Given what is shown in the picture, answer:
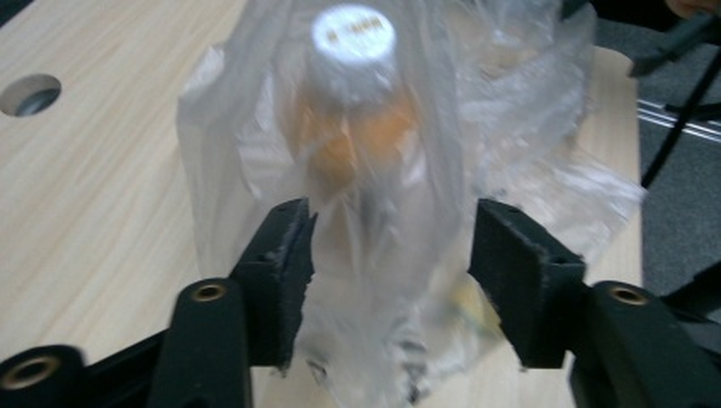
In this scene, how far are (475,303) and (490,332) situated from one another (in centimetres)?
2.0

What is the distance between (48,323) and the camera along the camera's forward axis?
233 millimetres

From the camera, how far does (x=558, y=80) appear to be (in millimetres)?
322

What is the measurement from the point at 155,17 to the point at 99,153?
0.557ft

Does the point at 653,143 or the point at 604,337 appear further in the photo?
the point at 653,143

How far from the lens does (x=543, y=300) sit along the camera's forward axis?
2.82 inches

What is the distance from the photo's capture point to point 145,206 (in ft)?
0.895

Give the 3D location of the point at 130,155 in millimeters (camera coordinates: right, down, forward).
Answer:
(-183, -38, 294)

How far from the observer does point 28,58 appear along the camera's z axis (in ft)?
1.117

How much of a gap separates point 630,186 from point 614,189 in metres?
0.016

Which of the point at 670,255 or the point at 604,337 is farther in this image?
the point at 670,255

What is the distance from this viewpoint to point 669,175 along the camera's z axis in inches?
42.16

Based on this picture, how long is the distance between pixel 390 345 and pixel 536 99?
0.784ft

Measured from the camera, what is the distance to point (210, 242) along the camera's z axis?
257 millimetres

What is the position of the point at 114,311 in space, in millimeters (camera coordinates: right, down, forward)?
(-159, 71, 237)

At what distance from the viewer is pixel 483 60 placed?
13.07 inches

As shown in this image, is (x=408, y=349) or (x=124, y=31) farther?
(x=124, y=31)
